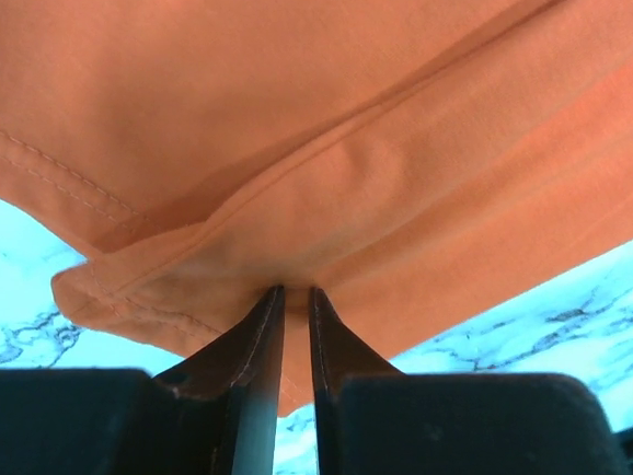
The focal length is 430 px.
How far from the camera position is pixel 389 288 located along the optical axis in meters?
0.149

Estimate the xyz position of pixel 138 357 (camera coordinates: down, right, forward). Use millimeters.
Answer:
(48, -72, 172)

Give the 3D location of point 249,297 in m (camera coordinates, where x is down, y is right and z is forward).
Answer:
(0.020, -0.022, 0.141)

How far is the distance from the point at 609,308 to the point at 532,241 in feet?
0.180

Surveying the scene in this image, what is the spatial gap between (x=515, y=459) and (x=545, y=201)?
124mm

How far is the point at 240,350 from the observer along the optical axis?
90 mm

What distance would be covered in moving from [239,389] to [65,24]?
94 mm

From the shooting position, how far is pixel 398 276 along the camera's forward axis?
0.147 m

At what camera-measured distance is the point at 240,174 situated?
0.124 m

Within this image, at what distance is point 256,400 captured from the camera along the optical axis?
3.34 inches

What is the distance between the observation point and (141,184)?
0.413 feet

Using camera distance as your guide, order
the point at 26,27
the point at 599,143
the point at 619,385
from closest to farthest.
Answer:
the point at 26,27, the point at 599,143, the point at 619,385

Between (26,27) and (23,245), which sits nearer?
(26,27)

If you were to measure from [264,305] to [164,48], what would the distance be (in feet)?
0.236

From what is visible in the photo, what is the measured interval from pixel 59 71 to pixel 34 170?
0.029 meters

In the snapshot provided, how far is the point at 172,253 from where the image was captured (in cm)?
12.0

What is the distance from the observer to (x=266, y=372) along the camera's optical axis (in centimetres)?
9.9

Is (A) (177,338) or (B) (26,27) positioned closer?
(B) (26,27)

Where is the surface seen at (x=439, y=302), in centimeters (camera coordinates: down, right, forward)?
(2.3, 4.4, 15.3)

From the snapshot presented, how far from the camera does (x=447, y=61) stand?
0.356 ft

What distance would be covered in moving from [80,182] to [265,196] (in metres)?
0.054

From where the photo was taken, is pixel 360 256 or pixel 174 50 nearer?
pixel 174 50

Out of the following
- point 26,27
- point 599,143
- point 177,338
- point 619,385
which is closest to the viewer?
point 26,27
